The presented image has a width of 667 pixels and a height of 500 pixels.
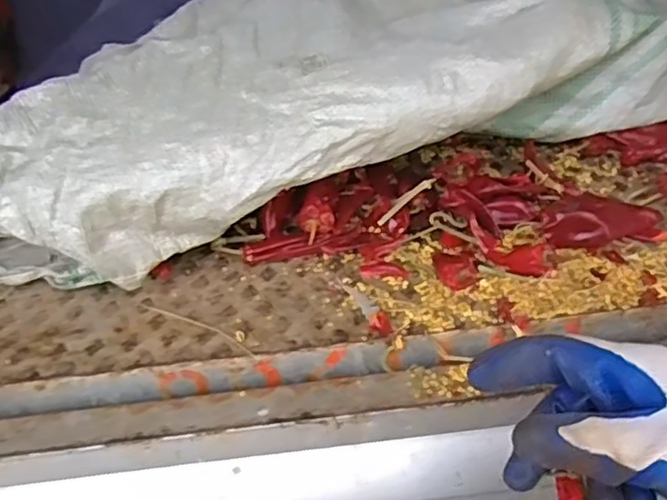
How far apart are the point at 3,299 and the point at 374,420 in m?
0.319

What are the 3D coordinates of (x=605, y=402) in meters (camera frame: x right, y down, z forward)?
(0.119, 0.067, 0.269)

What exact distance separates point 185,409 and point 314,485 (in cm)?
10.3

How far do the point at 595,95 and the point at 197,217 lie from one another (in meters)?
0.364

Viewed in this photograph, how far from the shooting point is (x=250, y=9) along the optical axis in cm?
54.2

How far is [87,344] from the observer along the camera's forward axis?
0.456 metres

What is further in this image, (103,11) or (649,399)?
(103,11)

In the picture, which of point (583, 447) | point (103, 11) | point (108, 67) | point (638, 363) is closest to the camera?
point (583, 447)

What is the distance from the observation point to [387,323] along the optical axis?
42.9 cm

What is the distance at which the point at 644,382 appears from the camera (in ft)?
0.844

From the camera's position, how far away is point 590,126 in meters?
0.564

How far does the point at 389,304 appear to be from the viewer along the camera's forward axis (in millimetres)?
446

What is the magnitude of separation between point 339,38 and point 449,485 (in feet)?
1.108

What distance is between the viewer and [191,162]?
1.398ft

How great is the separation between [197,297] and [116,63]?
182 millimetres

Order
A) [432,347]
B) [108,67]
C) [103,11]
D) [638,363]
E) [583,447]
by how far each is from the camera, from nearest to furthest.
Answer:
[583,447], [638,363], [432,347], [108,67], [103,11]

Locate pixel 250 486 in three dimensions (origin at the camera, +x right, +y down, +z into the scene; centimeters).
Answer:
(-5.6, 16.1, 43.1)

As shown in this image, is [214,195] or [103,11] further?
[103,11]

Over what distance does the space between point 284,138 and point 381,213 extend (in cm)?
10.5

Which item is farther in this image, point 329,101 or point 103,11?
point 103,11

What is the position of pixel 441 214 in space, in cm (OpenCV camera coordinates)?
(8.1, -2.6, 47.4)

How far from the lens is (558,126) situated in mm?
572

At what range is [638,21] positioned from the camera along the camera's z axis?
1.657 feet
